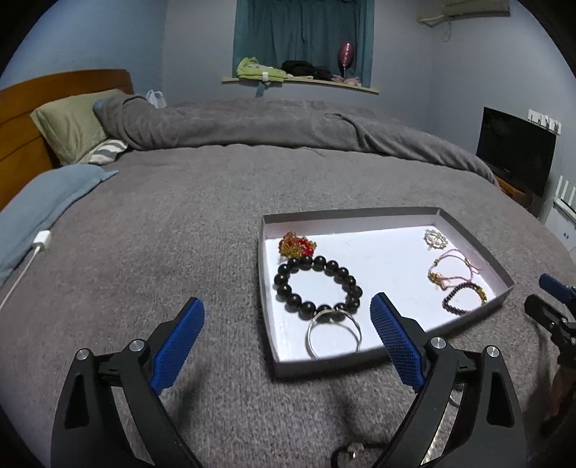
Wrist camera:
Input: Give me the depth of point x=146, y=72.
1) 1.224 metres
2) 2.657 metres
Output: 1
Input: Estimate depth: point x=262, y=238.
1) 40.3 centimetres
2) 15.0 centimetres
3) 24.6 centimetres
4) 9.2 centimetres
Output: 3
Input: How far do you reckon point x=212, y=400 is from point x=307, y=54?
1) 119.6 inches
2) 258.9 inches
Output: 1
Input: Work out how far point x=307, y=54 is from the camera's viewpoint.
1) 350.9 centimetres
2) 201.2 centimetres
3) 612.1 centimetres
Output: 2
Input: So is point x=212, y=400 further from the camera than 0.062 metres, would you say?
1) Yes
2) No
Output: 1
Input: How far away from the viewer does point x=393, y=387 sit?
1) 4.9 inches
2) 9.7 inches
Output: 1
